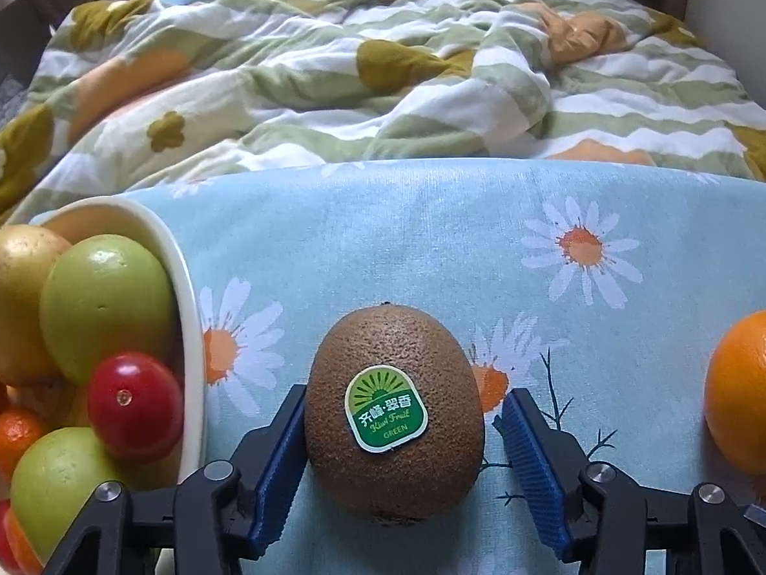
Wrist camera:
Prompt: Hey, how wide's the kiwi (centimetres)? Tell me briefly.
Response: For the kiwi, the width is 4.6 cm.

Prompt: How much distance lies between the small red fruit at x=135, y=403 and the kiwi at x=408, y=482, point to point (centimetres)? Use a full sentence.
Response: The 3D distance between the small red fruit at x=135, y=403 and the kiwi at x=408, y=482 comes to 6.9 cm.

